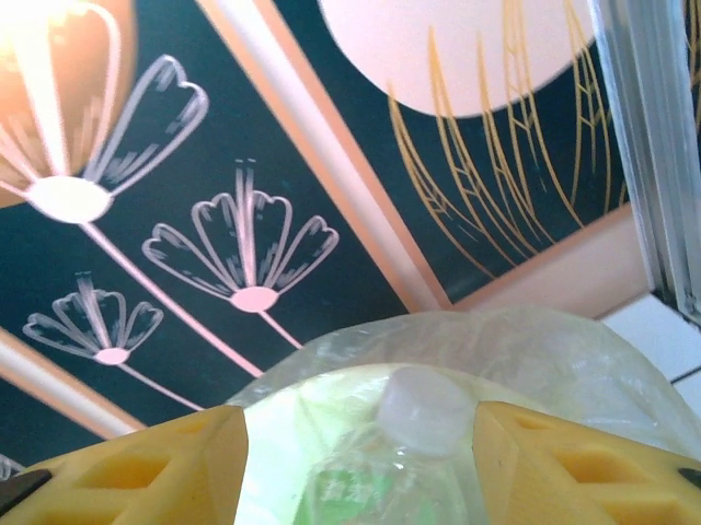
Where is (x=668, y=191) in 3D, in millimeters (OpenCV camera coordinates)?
(298, -70, 400)

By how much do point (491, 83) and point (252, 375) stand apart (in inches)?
14.24

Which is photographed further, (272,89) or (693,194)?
(693,194)

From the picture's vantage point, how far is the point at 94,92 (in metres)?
0.30

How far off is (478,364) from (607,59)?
1.071 ft

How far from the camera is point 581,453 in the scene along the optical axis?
6.9 centimetres

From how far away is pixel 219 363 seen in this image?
0.44m

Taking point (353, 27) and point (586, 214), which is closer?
point (353, 27)

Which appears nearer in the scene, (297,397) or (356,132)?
(297,397)

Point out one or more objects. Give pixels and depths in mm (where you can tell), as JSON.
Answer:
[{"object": "white-capped bottle", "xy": [425, 410]}, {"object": "metal post", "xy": [657, 142], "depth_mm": 377}]

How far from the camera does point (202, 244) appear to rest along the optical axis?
1.233ft

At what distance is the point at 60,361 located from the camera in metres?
0.41

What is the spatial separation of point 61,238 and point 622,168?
1.671 feet

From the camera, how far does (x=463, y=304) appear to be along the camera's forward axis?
46.5cm

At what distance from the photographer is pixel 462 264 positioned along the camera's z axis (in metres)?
0.44

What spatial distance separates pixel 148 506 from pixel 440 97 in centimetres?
35.5

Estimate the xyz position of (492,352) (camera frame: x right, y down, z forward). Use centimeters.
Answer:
(5.6, 3.4, 16.9)

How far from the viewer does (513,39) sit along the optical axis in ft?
1.11
